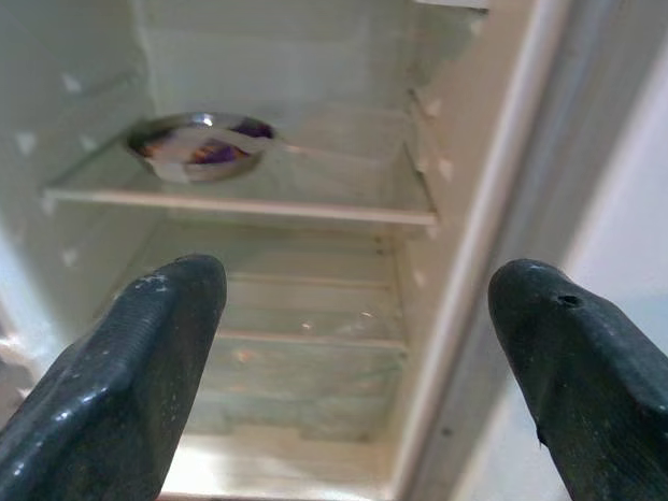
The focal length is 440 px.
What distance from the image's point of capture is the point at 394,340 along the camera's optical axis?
0.54 m

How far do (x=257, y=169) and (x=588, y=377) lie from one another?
424mm

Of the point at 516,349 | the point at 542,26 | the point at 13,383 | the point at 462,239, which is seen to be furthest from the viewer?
the point at 13,383

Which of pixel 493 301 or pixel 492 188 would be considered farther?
pixel 492 188

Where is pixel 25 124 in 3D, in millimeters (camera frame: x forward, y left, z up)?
(398, 280, 115)

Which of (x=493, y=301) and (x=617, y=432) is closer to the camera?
(x=617, y=432)

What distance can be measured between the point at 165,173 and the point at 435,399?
34.1cm

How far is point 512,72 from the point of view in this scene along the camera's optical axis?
0.25 meters

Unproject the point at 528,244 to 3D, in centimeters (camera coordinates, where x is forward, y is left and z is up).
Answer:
(28.9, -12.9, 0.4)

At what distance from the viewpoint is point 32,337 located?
0.44m

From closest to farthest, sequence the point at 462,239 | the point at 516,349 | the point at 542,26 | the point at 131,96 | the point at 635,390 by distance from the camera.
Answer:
the point at 635,390
the point at 516,349
the point at 542,26
the point at 462,239
the point at 131,96

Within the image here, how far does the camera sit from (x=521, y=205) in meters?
0.27

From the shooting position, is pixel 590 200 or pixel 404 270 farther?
pixel 404 270

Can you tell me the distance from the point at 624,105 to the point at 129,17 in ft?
1.86

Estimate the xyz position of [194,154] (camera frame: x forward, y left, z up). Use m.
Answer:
(0.455, 0.145, 0.100)

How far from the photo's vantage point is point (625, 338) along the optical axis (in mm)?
66

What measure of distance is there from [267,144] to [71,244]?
0.796 ft

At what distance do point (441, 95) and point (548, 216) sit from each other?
19.0 cm

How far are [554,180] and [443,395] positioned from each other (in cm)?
22.1

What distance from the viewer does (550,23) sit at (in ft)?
0.72

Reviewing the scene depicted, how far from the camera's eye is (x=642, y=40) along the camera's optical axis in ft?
0.65

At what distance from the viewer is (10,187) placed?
38.9 centimetres

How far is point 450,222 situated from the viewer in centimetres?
36.2
